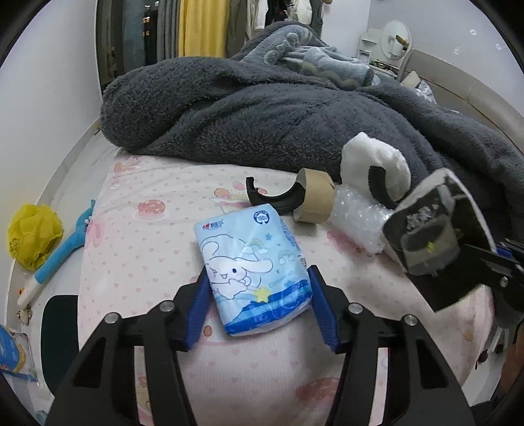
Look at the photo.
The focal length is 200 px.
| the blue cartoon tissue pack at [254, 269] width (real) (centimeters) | 5.6 |
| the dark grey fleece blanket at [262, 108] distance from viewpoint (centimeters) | 19.2 |
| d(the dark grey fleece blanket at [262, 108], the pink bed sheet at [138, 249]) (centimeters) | 17.9 |
